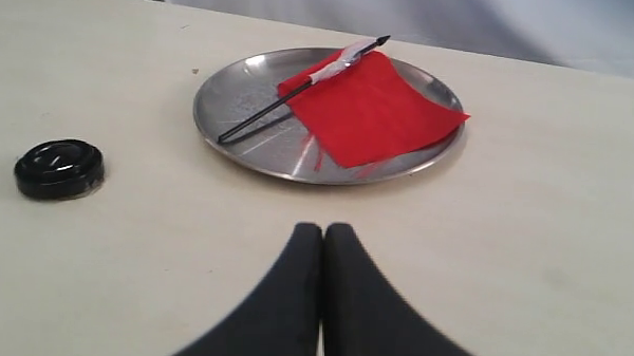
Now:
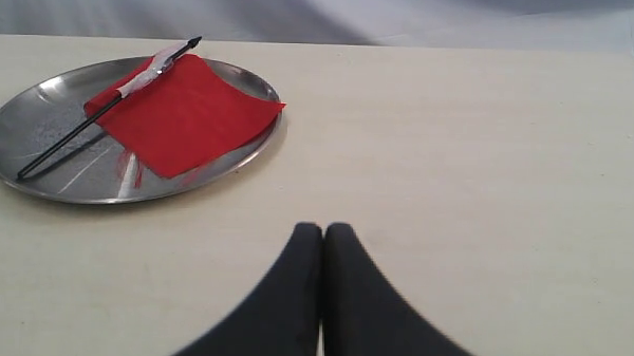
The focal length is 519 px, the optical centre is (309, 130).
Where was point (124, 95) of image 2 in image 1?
[314, 82]
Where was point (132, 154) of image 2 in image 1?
[313, 138]
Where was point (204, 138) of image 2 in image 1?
[382, 136]
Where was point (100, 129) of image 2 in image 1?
[289, 110]
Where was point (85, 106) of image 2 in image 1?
[278, 86]
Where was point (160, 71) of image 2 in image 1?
[348, 64]
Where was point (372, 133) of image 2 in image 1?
[562, 163]
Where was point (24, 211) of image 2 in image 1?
[220, 171]
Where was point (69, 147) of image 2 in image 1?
[261, 121]
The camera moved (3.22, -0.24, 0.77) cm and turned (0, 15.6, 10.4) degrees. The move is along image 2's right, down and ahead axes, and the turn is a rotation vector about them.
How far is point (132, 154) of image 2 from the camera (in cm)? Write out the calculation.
Same point in image 1: (313, 138)
Lens distortion: small
Corrected for the turn = (313, 138) rotated by (0, -15.6, -10.4) degrees = (171, 151)
Parallax in x = 171 - 132 = 39 px
Pixels from centre = 171 - 309 = -138 px
Depth = (focal length * move right - pixels from centre * move ahead) / parallax = (519 * 3.22 - (-138) * 0.77) / 39 = (1671.18 - (-106.26)) / 39 = 1777.44 / 39 = 45.6 cm
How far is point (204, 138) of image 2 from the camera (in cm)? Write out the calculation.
Same point in image 1: (382, 136)
Lens distortion: small
Corrected for the turn = (382, 136) rotated by (0, -15.6, -10.4) degrees = (240, 136)
Parallax in x = 240 - 204 = 36 px
Pixels from centre = 240 - 309 = -69 px
Depth = (focal length * move right - pixels from centre * move ahead) / parallax = (519 * 3.22 - (-69) * 0.77) / 36 = (1671.18 - (-53.13)) / 36 = 1724.31 / 36 = 47.9 cm
